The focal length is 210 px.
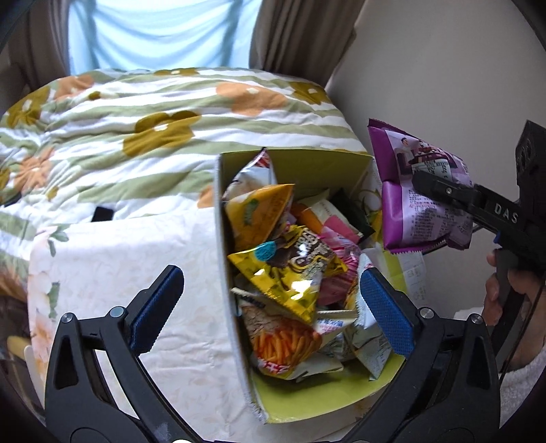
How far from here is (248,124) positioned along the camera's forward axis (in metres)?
0.736

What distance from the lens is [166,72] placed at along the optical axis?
79.9 cm

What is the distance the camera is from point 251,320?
0.177 metres

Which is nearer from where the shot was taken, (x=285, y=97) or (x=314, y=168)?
(x=314, y=168)

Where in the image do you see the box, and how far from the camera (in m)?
[239, 344], 0.151 m

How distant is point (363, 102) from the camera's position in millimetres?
915

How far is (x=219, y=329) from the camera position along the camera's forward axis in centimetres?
24.9

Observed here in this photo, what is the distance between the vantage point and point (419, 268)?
22.9 centimetres

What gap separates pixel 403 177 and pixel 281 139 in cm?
63.7

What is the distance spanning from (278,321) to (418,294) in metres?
0.197

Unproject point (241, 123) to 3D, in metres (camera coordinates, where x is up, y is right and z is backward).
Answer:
(0.317, -0.119, -0.726)

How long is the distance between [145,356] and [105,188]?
506 millimetres

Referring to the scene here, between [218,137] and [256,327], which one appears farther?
[218,137]

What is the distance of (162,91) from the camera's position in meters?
0.693

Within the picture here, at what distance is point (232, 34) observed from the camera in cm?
88.2

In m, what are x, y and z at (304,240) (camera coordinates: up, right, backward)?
(-0.030, 0.030, -0.203)

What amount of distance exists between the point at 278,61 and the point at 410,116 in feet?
2.620

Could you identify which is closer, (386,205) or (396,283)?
(386,205)
